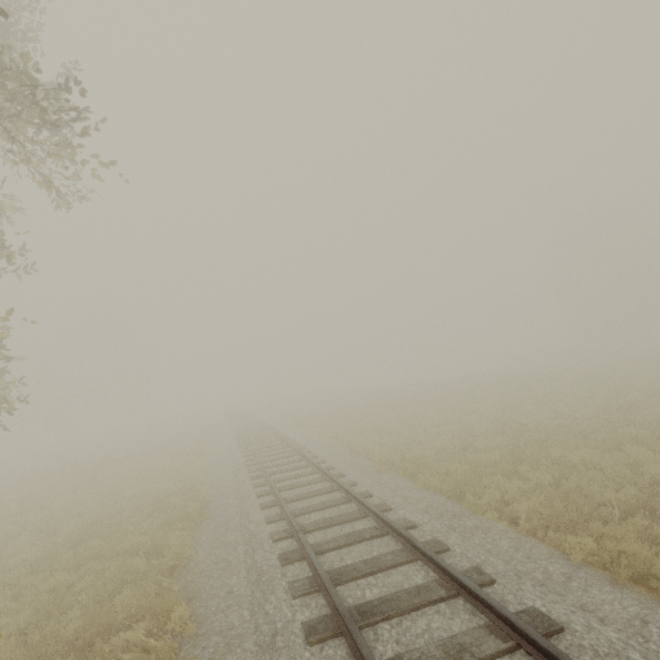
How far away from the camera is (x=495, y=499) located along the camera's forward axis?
360 inches

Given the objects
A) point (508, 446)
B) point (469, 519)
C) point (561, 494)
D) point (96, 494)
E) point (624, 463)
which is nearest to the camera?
point (469, 519)

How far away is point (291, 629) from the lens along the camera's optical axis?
4954 mm

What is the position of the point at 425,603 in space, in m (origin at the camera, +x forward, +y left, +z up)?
(4.99, -1.16, -3.37)

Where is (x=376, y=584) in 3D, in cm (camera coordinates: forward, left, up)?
(568, -64, -357)

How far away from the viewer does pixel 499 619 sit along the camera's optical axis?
4.45 meters

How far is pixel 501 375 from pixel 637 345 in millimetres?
15189

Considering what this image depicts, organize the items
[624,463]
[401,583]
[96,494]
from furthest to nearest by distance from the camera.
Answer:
[96,494] > [624,463] > [401,583]

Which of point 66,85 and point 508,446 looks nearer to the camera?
point 66,85

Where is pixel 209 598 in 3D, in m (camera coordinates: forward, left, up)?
(6.29, 1.91, -4.25)

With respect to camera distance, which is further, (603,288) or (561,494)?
(603,288)

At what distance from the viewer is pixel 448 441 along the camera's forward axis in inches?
575

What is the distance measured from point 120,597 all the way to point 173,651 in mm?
2609

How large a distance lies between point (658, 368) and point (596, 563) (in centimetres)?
2184

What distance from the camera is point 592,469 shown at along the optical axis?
10.2 m

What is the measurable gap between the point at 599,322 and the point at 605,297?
3.23 meters

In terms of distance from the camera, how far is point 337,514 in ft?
28.3

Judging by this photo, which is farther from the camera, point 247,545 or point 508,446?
point 508,446

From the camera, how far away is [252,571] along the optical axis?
687cm

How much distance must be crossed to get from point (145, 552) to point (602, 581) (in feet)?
30.5

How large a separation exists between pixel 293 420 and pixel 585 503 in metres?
23.6

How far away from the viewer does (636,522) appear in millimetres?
6634
